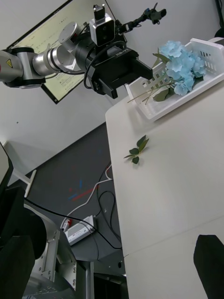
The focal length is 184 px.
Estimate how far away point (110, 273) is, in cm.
73.5
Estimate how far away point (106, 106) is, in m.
2.776
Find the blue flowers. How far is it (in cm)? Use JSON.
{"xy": [183, 65], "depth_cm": 72.3}
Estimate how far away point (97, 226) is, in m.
1.612
